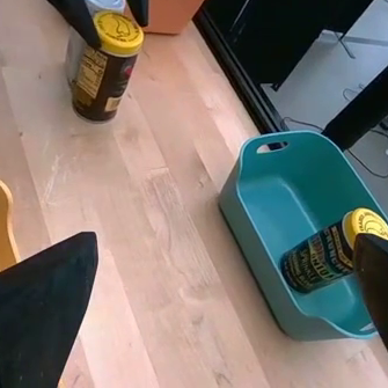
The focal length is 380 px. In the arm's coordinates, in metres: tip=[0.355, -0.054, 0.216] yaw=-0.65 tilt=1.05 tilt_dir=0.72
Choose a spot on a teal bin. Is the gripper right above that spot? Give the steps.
Teal bin: pixel (280, 203)
Where the gripper would land: (104, 379)
Offset right in the image ~ 0.181 m
Offset up in the image ~ 0.201 m
Image right, in the arm's axes = (cos(yaw), sin(yaw)) = (cos(-0.65), sin(-0.65)) = (0.796, -0.605)
Image up, in the arm's axes = (-sin(yaw), cos(yaw)) = (0.605, 0.796)
Move = offset right * image right + offset up * image up = 0.181 * (0.796, -0.605) + 0.201 * (0.605, 0.796) = (0.266, 0.050) m
New position = tip + move = (0.355, -0.054) + (0.266, 0.050) = (0.621, -0.004) m
Length of the move = sqrt(0.266**2 + 0.050**2) = 0.271 m
Lined up (within 0.02 m)? 0.271 >= 0.02, so no
